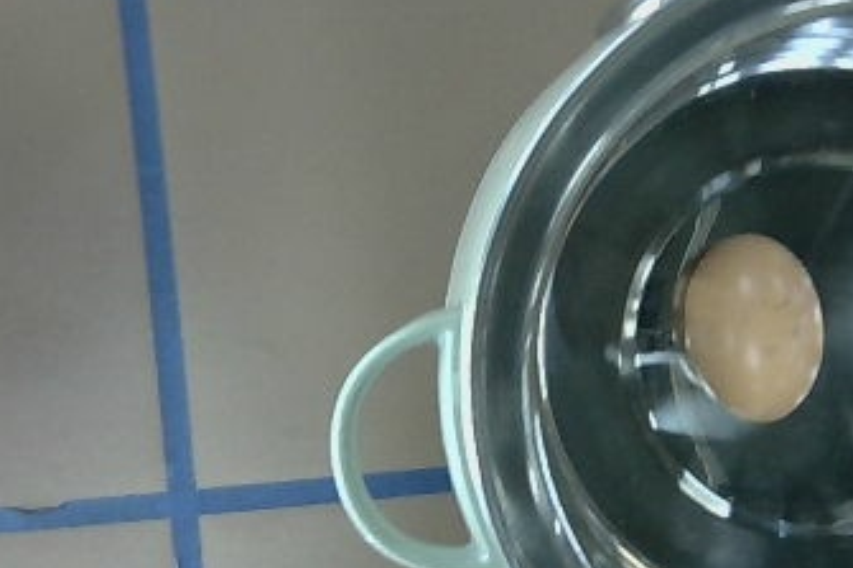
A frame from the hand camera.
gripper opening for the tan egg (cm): 4.6
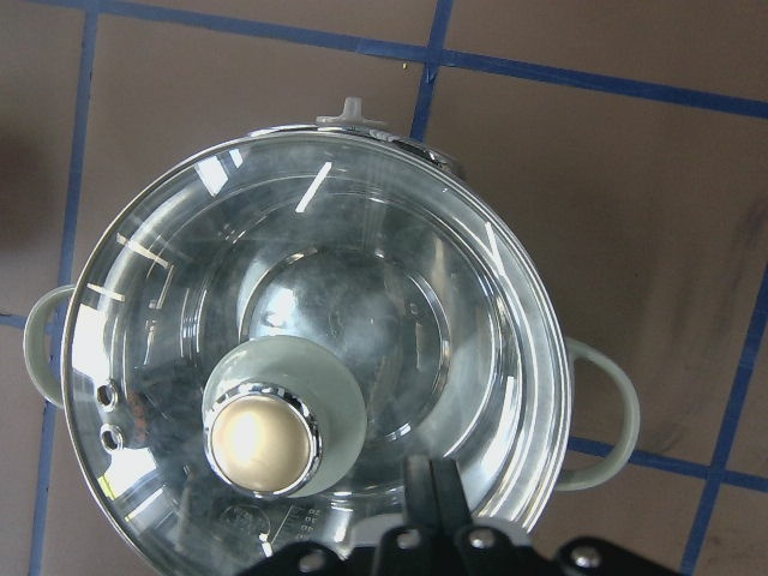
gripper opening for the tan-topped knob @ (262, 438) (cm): 4.0
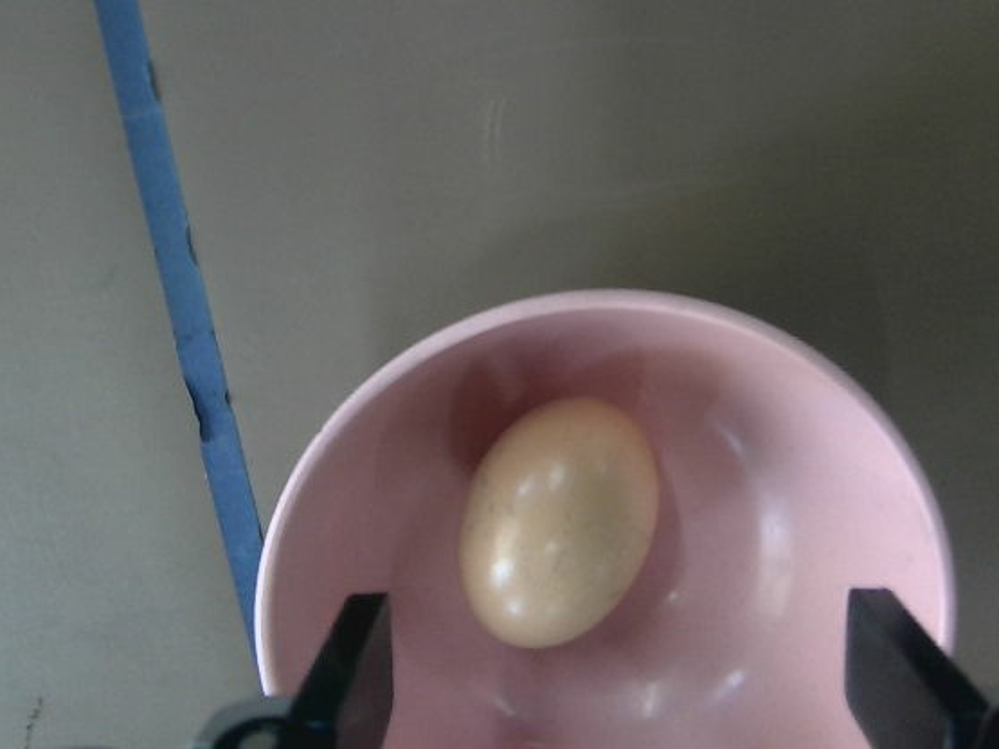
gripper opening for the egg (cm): 4.2
